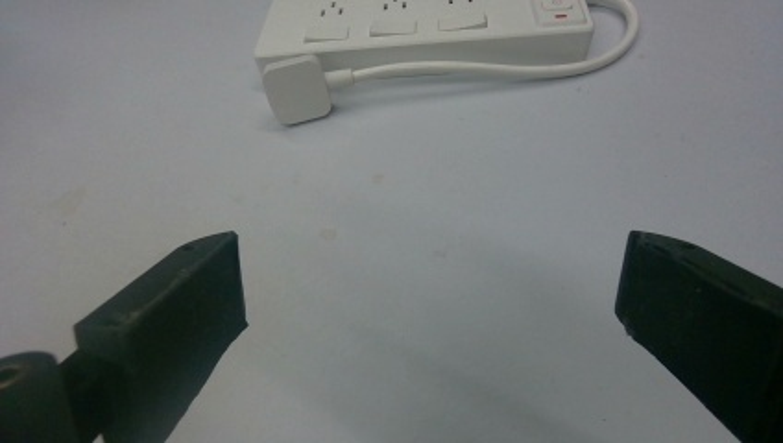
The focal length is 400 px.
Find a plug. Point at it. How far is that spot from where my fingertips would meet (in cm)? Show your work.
Where the fingertips would meet: at (422, 251), depth ≈ 11.2 cm
Plug: at (298, 89), depth ≈ 23.7 cm
Forward = object depth - fingertip depth = 23.7 - 11.2 = 12.5 cm
Right of the fingertips ≈ -6.3 cm
Down from the fingertips ≈ -8.7 cm
Straight-line distance = √(forward² + right² + down²) = √(12.5² + (-6.3)² + (-8.7)²) = 16.5 cm
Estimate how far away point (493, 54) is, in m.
0.245
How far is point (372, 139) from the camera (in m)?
0.238
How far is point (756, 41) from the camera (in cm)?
24.2
